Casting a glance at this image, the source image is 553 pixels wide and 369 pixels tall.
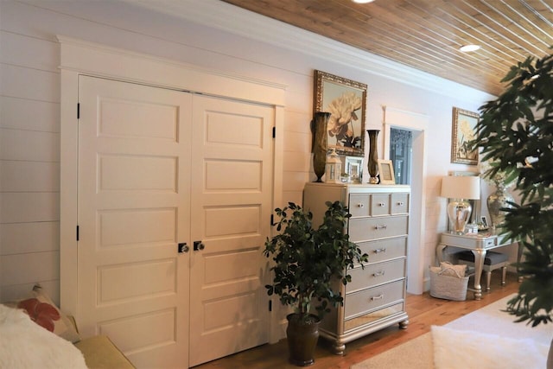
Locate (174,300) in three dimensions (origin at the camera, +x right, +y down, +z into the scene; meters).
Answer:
(-0.73, 0.83, 2.61)

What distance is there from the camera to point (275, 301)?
314 cm

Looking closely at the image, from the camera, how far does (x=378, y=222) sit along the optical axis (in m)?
3.19

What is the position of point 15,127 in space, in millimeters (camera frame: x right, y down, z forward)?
(-1456, -318, 2018)

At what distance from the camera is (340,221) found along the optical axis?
111 inches

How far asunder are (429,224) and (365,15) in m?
2.88

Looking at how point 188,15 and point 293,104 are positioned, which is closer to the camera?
point 188,15

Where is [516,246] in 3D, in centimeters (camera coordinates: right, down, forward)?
(367, 95, 554)

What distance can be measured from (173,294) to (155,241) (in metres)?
0.41

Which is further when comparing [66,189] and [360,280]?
[360,280]

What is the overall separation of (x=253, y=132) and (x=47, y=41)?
1490 mm

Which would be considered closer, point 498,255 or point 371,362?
point 371,362

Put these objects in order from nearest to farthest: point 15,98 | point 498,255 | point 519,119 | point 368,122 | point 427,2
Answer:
point 519,119 → point 15,98 → point 427,2 → point 368,122 → point 498,255

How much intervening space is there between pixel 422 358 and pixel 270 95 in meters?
2.46

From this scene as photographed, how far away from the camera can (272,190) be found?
308cm

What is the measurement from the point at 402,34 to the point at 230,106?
63.0 inches

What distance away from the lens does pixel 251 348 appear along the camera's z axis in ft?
9.92

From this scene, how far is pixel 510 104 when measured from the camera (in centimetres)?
101

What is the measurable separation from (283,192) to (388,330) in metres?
1.69

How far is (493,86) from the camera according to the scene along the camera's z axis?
4.87 meters

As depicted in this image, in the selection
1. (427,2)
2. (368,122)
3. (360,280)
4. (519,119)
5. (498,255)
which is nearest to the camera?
(519,119)

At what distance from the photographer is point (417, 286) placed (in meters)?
4.51

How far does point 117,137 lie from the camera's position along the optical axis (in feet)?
7.68
